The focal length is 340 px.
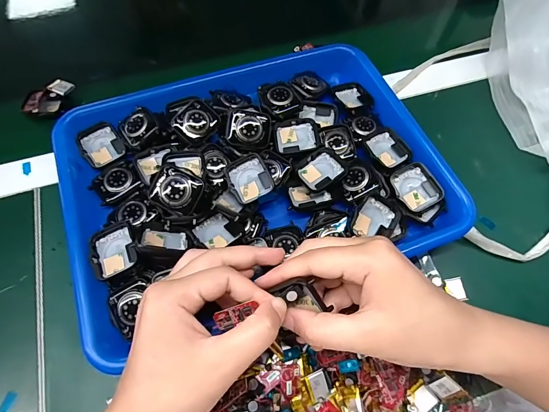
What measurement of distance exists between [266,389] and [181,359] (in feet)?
0.303

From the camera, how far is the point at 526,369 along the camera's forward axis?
0.195 meters

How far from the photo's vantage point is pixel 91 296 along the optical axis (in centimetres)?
25.2

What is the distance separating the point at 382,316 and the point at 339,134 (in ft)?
0.613

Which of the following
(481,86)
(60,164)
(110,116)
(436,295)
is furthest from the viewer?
(481,86)

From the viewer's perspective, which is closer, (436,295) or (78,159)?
(436,295)

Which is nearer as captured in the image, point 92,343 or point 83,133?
point 92,343

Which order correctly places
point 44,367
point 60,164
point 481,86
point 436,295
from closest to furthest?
1. point 436,295
2. point 44,367
3. point 60,164
4. point 481,86

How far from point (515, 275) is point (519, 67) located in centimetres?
21.9

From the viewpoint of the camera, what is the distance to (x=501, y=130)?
1.239 ft

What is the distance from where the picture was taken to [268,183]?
0.298m

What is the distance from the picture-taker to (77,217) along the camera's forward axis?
27.6cm

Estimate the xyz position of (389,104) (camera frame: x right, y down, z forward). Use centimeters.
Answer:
(11.9, -10.5, 34.8)

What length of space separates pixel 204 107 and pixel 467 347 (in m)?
0.283

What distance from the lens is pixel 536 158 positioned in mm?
352

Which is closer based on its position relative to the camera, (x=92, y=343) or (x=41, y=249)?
(x=92, y=343)

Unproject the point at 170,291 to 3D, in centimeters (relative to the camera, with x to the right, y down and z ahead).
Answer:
(-5.8, 4.7, 18.6)

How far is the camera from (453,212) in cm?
29.8

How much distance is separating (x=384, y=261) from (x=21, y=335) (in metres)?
0.286

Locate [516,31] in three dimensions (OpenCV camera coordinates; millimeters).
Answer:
(254, -183, 352)

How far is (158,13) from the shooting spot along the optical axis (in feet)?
3.221

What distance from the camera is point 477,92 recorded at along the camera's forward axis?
403 mm

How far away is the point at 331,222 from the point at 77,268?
0.203m
